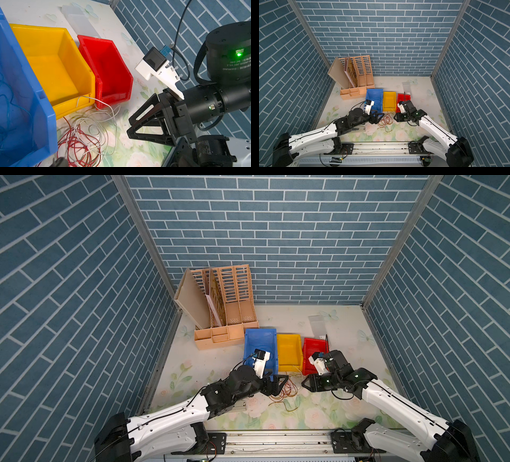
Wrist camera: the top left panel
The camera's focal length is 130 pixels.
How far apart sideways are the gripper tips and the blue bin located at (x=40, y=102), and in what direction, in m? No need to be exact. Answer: left 0.11 metres
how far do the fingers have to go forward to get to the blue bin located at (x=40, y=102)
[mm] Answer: about 74 millimetres
